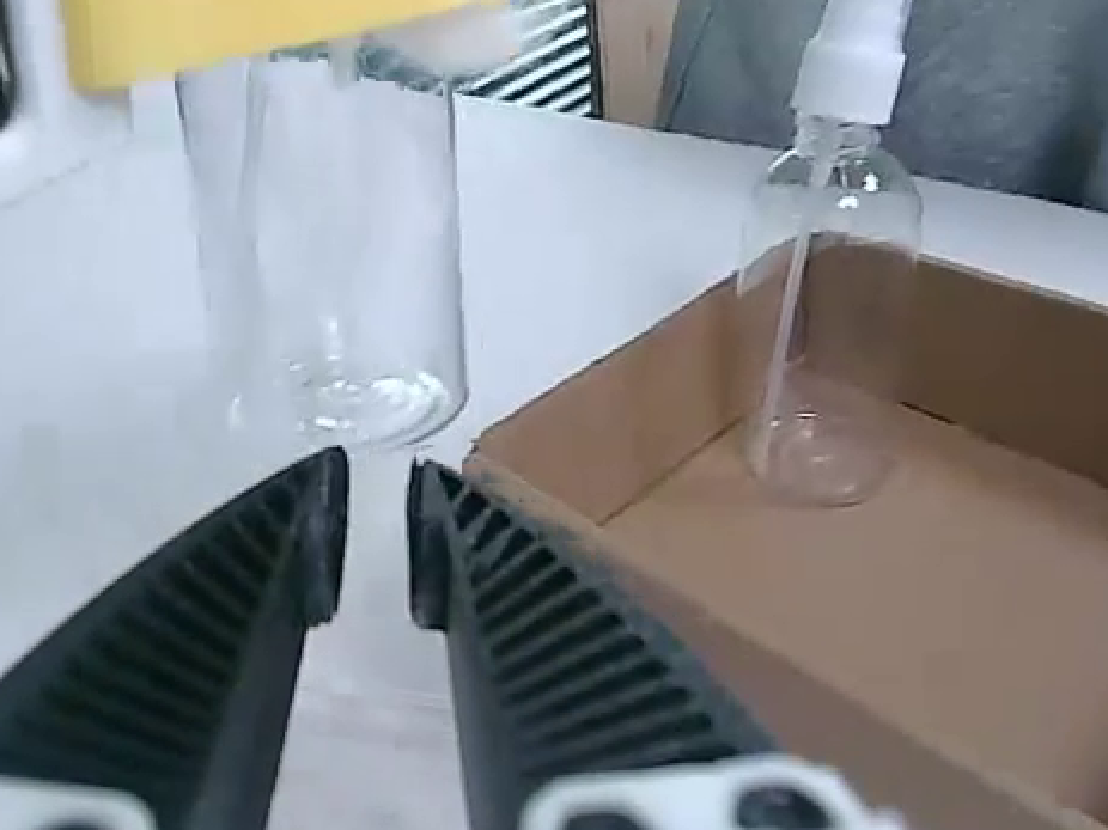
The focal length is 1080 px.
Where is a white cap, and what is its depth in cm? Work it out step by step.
Location: (853, 58)
Edges: (822, 18), (903, 38)
Size in the image = √((903 - 822)² + (38 - 18)²) = 83 px
Physical size ≈ 2.0 cm
Distance from the camera = focal length · physical size / size in the image = 1080 · 2.0 / 83 = 26.0 cm
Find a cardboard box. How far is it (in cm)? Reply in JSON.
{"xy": [956, 639], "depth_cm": 28.1}
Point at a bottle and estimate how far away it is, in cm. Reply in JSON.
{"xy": [831, 233], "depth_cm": 29.0}
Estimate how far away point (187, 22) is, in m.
0.111
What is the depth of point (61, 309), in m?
0.456
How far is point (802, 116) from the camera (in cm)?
28.3
